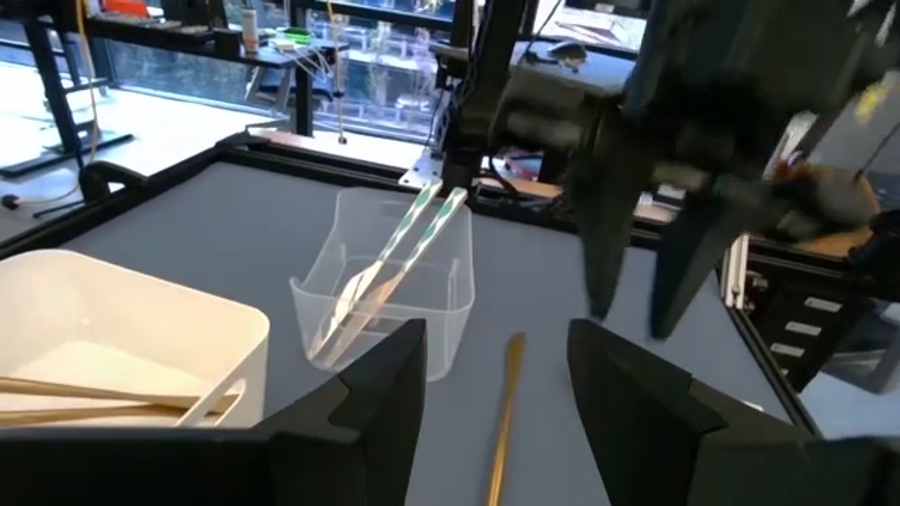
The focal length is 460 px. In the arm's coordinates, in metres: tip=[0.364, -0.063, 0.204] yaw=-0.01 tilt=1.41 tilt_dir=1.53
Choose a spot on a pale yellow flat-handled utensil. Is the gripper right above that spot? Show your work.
Pale yellow flat-handled utensil: at (23, 387)
Where the gripper would land: below the picture
Error right in the picture ≈ -0.234 m
Error up in the picture ≈ 0.105 m
Picture right, in the arm's axes = (cos(yaw), sin(yaw)) = (cos(-0.01), sin(-0.01)) = (1.000, -0.010)
Picture up, in the arm's axes = (-sin(yaw), cos(yaw)) = (0.010, 1.000)
Move = error right × picture right + error up × picture up = -0.234 × (1.000, -0.010) + 0.105 × (0.010, 1.000) = (-0.233, 0.107) m
New position = tip + move = (0.364, -0.063) + (-0.233, 0.107) = (0.131, 0.044) m
Distance to move = √((-0.233)² + 0.107²) = 0.256 m
Lined up (within 0.02 m)? 0.256 ≥ 0.02, so no
